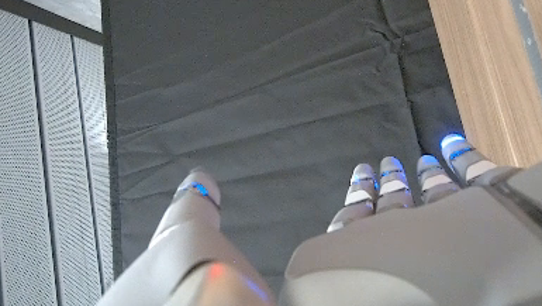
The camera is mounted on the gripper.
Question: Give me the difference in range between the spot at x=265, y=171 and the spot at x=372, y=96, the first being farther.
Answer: 10.8 centimetres

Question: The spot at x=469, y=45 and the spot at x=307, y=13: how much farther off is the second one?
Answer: 33.1 centimetres

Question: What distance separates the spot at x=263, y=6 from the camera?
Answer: 72.4 centimetres

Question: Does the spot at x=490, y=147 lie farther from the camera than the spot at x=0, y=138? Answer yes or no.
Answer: no

